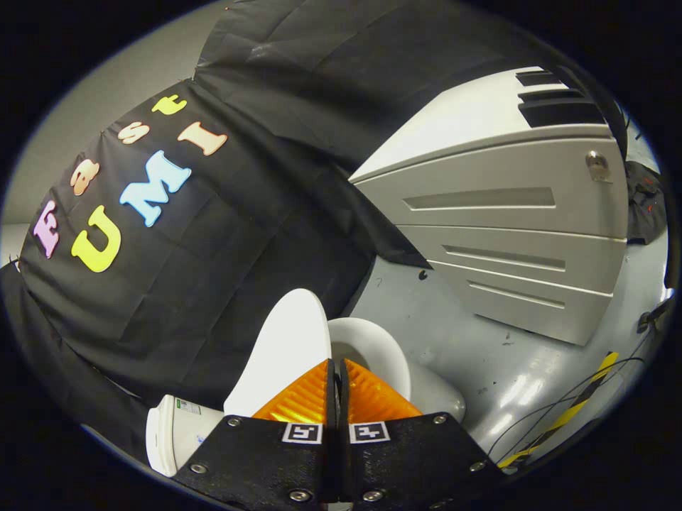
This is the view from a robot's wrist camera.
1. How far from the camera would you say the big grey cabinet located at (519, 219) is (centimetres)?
19.3 cm
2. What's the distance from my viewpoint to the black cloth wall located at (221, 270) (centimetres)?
94.0 cm
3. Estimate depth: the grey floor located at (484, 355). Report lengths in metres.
0.476 m
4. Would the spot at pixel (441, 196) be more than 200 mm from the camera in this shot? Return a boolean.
True
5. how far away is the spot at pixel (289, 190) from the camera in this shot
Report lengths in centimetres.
110.0 cm
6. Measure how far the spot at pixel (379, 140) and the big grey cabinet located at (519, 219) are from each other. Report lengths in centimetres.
78.2 cm
